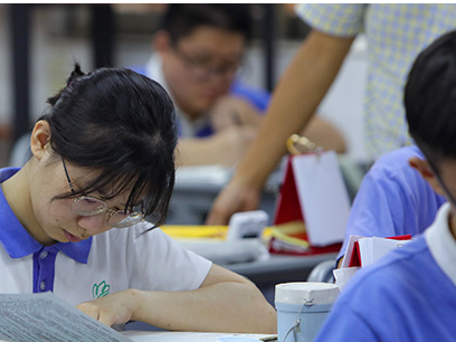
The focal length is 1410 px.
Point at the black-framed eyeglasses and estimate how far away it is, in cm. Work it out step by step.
Position in the image: (101, 208)
Edges: (68, 186), (133, 225)
Size in pixels = sqrt((133 - 68)^2 + (225 - 186)^2) = 76 px
Physical size ≈ 10.3 cm
Depth = focal length * physical size / size in pixels = 1410 * 10.3 / 76 = 191.1 cm
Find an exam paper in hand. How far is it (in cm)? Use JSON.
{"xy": [39, 323], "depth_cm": 178.5}
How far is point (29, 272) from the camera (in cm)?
203.9
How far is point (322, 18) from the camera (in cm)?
276.5
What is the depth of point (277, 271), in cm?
255.5
